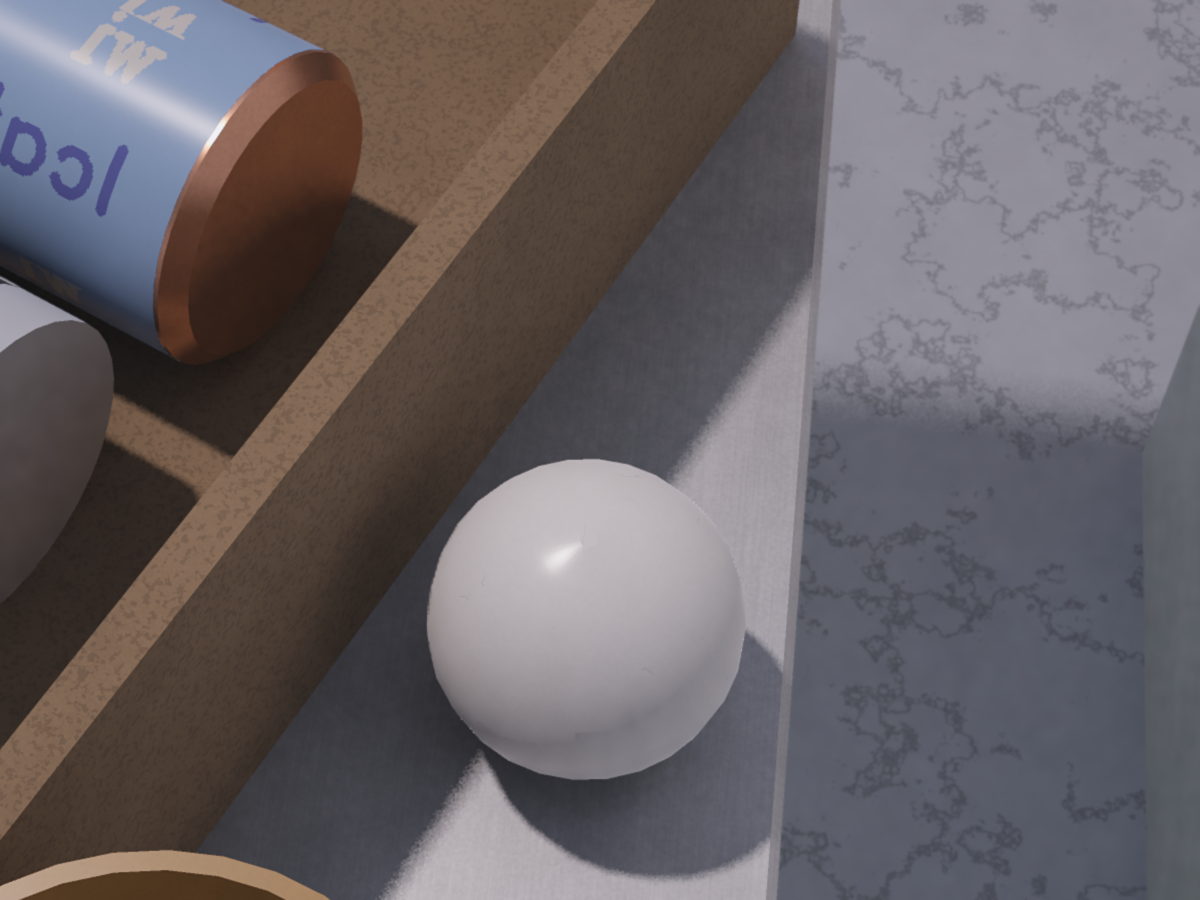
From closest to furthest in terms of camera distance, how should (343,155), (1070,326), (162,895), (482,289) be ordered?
(162,895)
(482,289)
(343,155)
(1070,326)

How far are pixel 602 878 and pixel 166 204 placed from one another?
0.145 metres

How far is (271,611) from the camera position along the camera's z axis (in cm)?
42.9

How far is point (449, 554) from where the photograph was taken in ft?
1.431

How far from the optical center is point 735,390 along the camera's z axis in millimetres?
506

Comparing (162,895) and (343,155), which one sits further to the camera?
(343,155)

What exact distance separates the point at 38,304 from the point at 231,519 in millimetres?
71

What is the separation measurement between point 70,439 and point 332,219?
74 millimetres

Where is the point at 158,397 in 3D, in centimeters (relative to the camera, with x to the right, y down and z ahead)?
(-8.8, -1.0, 49.9)

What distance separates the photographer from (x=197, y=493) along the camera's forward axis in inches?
19.19

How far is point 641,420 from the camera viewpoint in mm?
502

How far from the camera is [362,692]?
46.9cm

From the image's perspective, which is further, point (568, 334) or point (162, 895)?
point (568, 334)

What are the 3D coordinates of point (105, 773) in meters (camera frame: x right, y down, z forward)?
(-0.078, 0.051, 0.396)

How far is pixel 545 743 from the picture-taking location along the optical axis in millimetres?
427

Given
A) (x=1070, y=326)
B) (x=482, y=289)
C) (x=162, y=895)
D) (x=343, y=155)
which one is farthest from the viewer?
(x=1070, y=326)

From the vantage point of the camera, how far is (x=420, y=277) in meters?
0.427

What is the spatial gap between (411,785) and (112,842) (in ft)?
0.214

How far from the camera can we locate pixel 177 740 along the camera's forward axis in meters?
0.418

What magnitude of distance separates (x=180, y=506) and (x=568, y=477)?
9.2 centimetres

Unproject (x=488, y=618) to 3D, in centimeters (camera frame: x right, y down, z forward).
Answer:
(-1.9, 2.8, 42.3)

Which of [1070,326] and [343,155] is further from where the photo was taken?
[1070,326]
